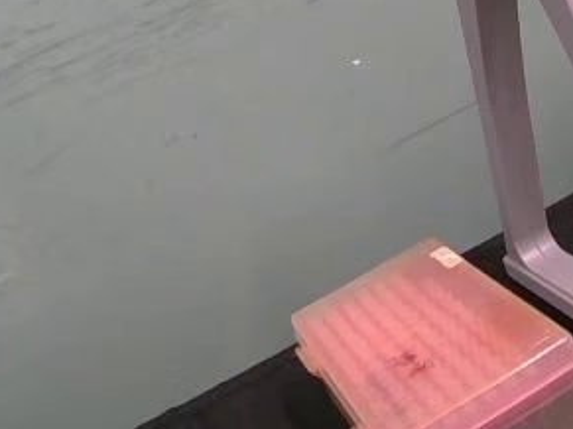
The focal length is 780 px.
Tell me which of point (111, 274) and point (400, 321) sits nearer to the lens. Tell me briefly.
Point (400, 321) is closer.
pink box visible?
yes
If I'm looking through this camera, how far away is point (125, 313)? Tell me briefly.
Maybe 0.726 m.
